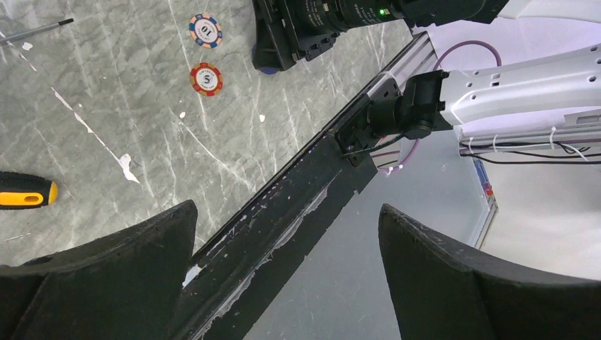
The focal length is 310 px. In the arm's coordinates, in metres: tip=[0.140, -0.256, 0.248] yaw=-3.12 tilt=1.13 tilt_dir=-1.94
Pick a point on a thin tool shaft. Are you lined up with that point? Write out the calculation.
Thin tool shaft: pixel (35, 31)
Where the gripper would land if lowered straight down: (159, 202)
Gap right in the image ≈ -0.115 m
Gap up in the image ≈ 0.153 m
Image right, in the arm's axes = (cos(yaw), sin(yaw)) = (cos(-3.12), sin(-3.12)) = (-1.000, -0.022)
Image up, in the arm's axes = (-sin(yaw), cos(yaw)) = (0.022, -1.000)
Move = gap right × image right + gap up × image up = -0.115 × (-1.000, -0.022) + 0.153 × (0.022, -1.000) = (0.118, -0.150) m
Target = tip + move = (0.140, -0.256) + (0.118, -0.150) = (0.258, -0.406) m
Distance to move = √(0.118² + (-0.150)²) = 0.191 m
Lined up (within 0.02 m)? 0.191 ≥ 0.02, so no
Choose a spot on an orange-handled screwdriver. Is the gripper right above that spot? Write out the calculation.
Orange-handled screwdriver: pixel (27, 190)
Where the gripper would land if lowered straight down: (159, 202)
Gap right in the image ≈ -0.109 m
Gap up in the image ≈ 0.009 m
Image right, in the arm's axes = (cos(yaw), sin(yaw)) = (cos(-3.12), sin(-3.12)) = (-1.000, -0.022)
Image up, in the arm's axes = (-sin(yaw), cos(yaw)) = (0.022, -1.000)
Move = gap right × image right + gap up × image up = -0.109 × (-1.000, -0.022) + 0.009 × (0.022, -1.000) = (0.109, -0.007) m
Target = tip + move = (0.140, -0.256) + (0.109, -0.007) = (0.249, -0.263) m
Distance to move = √(0.109² + (-0.007)²) = 0.109 m
Lined up (within 0.02 m)? 0.109 ≥ 0.02, so no
